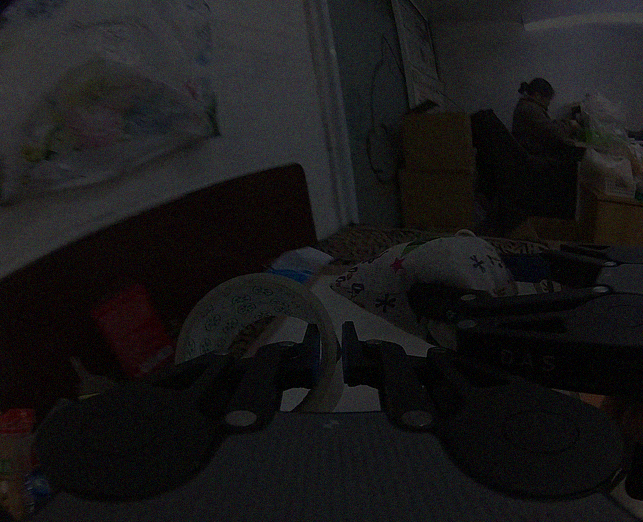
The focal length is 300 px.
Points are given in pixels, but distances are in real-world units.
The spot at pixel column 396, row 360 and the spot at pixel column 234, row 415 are 0.05 m apart.
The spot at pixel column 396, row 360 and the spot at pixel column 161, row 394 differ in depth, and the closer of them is the spot at pixel column 161, row 394.
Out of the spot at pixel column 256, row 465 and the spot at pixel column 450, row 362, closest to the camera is the spot at pixel column 256, row 465.
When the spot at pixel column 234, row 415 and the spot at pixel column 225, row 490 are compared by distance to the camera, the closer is the spot at pixel column 225, row 490.
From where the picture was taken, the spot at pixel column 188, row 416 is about 0.06 m away.
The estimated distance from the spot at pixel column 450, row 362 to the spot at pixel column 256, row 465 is 0.06 m.
